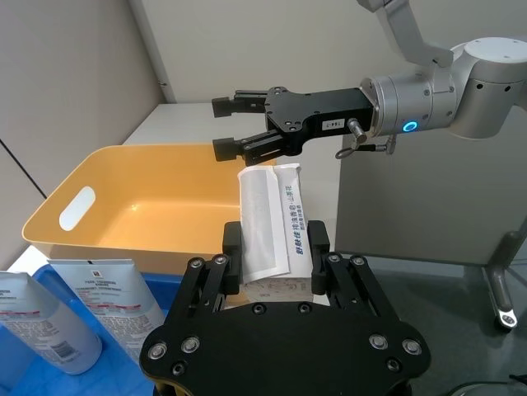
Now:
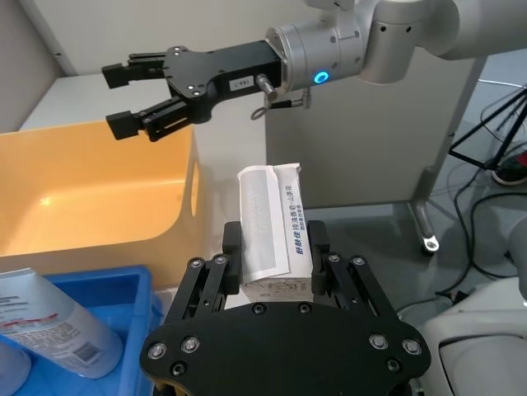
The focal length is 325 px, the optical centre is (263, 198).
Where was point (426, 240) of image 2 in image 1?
[501, 313]
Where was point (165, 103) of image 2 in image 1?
[264, 135]
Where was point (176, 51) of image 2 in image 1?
[277, 91]
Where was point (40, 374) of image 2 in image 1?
[108, 360]
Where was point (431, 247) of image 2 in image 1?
[507, 322]
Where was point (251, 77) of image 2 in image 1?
[343, 120]
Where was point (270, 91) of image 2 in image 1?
[360, 134]
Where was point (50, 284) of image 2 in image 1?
[141, 277]
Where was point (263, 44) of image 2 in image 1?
[356, 92]
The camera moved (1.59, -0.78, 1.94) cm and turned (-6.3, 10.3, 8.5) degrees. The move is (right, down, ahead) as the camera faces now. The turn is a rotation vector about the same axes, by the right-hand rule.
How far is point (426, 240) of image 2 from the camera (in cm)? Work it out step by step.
Match in image 1: (501, 313)
Lens distortion: small
Corrected for the turn = (501, 313) rotated by (6.3, -10.3, -8.5) degrees = (426, 237)
Shift in y = 237 - 240 = -3 px, too small to triangulate
Estimated depth ≈ 115.8 cm
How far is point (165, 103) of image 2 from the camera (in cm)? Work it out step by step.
Match in image 1: (264, 135)
Lens distortion: small
Corrected for the turn = (264, 135) rotated by (6.3, -10.3, -8.5) degrees = (192, 100)
Shift in x = 192 - 165 = 27 px
Pixels from centre = 192 - 263 = -71 px
Depth = (focal length × move right - pixels from centre × move ahead) / shift = (325 × 1.59 - (-71) × 1.94) / 27 = (516.75 - (-137.74)) / 27 = 654.49 / 27 = 24.2 cm
